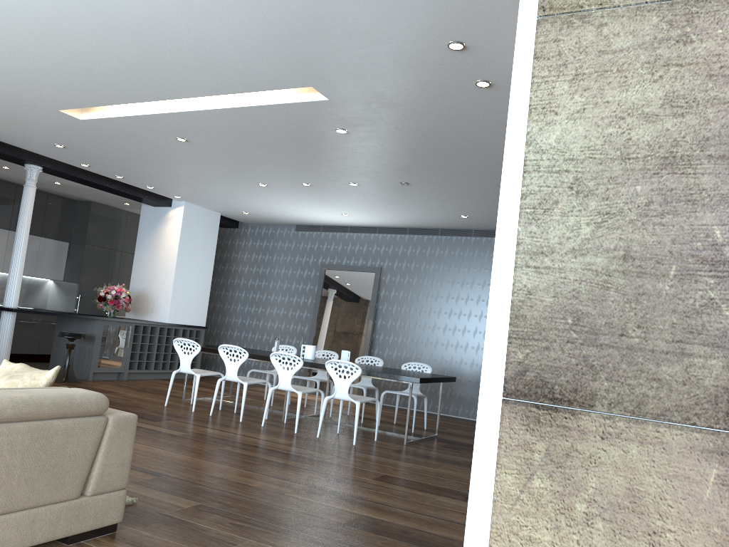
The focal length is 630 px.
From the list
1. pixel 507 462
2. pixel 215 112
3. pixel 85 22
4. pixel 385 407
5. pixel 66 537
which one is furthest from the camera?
pixel 385 407

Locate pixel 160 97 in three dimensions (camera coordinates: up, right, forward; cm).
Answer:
(156, -181, 560)

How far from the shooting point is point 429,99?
4938 millimetres

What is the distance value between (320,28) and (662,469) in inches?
133

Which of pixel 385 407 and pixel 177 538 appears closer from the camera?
pixel 177 538

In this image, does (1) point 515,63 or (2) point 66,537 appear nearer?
(1) point 515,63

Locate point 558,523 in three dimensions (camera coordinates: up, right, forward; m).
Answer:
(-0.59, 0.46, 1.48)

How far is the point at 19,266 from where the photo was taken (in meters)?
8.51

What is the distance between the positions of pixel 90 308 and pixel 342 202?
5.66 metres

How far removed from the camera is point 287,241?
38.7ft

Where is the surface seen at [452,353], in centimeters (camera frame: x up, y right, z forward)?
(-128, 140, 1006)

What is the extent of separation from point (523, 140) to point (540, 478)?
142 cm

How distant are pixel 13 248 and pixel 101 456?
6.61m

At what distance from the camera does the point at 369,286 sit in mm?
10841

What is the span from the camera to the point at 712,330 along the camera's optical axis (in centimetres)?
139

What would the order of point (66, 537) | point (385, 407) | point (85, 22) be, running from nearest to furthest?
point (66, 537) → point (85, 22) → point (385, 407)

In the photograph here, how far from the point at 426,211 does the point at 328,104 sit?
13.6ft

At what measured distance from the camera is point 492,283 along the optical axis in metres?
2.50

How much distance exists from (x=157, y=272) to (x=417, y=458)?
6.37 metres

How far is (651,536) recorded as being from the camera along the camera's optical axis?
139 centimetres

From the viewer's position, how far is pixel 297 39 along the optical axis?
4170 millimetres

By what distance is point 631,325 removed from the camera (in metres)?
1.47
